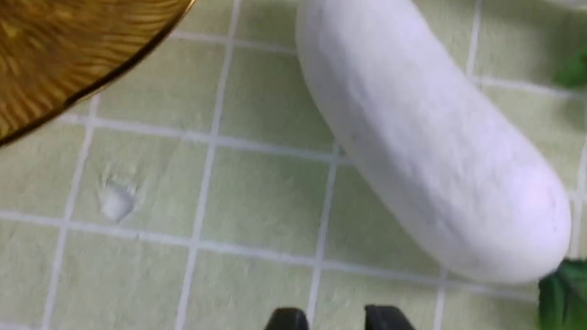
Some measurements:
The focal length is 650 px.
Which has the larger depth value, the spot at (17, 99) or the spot at (384, 110)? Answer: spot at (17, 99)
What's the camera's distance to the spot at (77, 298) (millimeters)? Leave out the unit. Answer: 246
What distance is there between the spot at (154, 79) and the spot at (17, 99) (millimeters)? Leave out the unit. Answer: 50
